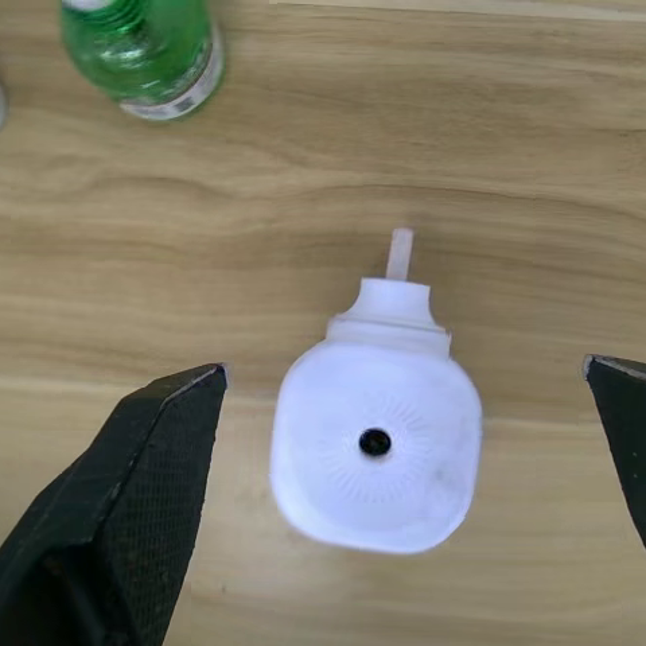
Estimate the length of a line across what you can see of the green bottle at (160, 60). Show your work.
Real size ≈ 4.9 cm
Edges: (73, 60), (224, 60)
Size in pixels = 224 - 73 = 151 px
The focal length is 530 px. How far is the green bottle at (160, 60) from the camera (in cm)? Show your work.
Distance from the camera = focal length · real size / size in pixels = 530 · 4.9 / 151 = 17.2 cm
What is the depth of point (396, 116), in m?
0.196
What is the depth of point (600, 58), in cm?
19.4
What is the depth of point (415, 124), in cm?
19.6
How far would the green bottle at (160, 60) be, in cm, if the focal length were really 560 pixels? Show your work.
Distance from the camera = focal length · real size / size in pixels = 560 · 4.9 / 151 = 18.2 cm
